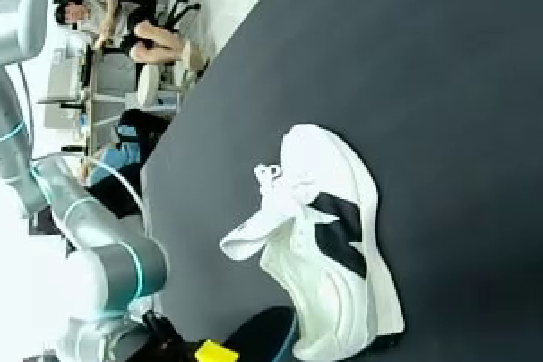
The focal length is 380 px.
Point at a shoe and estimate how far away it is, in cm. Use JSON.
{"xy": [310, 226], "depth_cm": 39.2}
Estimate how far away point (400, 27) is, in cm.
36.7
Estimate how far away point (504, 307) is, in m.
0.291
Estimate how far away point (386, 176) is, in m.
0.409
